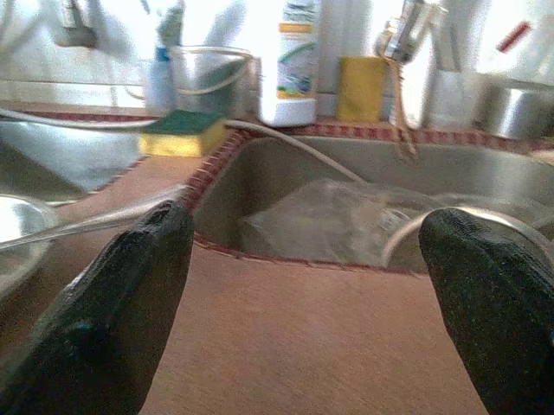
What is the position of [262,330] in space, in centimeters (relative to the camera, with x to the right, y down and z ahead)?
(-0.7, 5.5, 15.0)

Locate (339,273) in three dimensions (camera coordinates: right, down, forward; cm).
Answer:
(3.3, 3.8, 18.6)

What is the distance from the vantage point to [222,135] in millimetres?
411

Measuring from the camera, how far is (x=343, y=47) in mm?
515

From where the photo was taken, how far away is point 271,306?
163mm

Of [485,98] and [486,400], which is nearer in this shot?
[486,400]

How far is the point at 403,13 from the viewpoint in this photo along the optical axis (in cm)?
43.8

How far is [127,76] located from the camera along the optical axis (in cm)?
56.8

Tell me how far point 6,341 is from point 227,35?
497 millimetres

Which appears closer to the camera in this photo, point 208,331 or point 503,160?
point 208,331

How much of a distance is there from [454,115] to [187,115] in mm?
361

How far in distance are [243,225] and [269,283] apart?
224mm

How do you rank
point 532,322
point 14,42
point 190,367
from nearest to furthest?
point 532,322
point 190,367
point 14,42

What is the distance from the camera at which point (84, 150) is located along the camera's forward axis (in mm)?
530

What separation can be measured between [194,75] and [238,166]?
0.135 m

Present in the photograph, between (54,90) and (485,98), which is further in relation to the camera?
(54,90)

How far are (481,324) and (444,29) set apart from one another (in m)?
0.492

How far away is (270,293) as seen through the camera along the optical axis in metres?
0.171

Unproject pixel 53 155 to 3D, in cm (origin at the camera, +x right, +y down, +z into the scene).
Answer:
(-35.2, -7.4, 54.0)

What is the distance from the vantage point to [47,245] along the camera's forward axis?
162mm

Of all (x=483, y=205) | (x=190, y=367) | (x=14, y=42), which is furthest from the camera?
(x=14, y=42)

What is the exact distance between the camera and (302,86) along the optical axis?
46.4 centimetres

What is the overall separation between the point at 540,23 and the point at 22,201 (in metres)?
0.607
